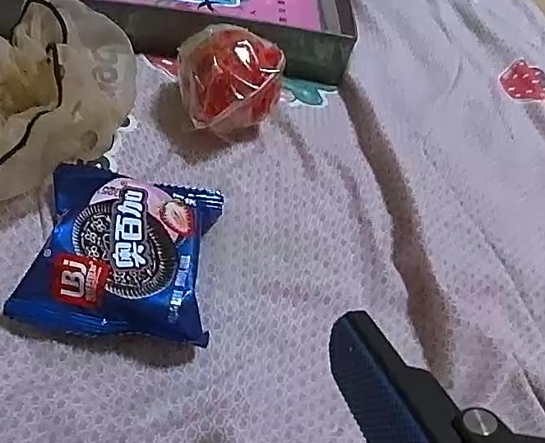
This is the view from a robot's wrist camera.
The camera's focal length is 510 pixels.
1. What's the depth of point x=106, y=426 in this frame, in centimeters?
I'd say 15.3 centimeters.
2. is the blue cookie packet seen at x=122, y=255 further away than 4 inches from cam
Yes.
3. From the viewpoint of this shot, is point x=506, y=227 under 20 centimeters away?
No.
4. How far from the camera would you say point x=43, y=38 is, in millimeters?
Close to 209 millimeters.
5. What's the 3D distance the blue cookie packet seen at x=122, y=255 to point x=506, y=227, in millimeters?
Just about 202 millimeters.
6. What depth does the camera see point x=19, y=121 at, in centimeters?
Looks like 18.6 centimeters.
